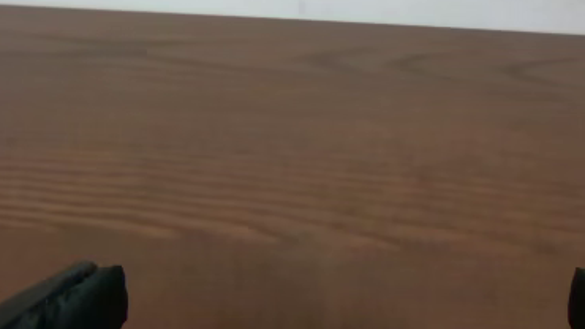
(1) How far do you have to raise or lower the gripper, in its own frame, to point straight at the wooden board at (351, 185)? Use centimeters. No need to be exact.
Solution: 13 centimetres down
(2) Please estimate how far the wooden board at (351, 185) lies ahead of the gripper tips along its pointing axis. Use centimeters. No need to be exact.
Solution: Roughly 23 centimetres
